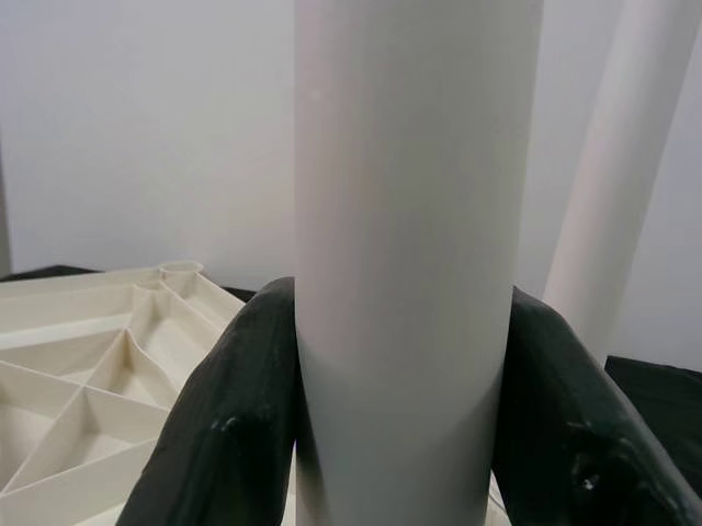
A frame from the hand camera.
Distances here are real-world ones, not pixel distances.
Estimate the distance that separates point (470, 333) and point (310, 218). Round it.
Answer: Around 0.03 metres.
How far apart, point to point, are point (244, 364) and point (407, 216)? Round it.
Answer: Around 0.03 metres.
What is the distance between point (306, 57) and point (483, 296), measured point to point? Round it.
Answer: Around 0.04 metres.
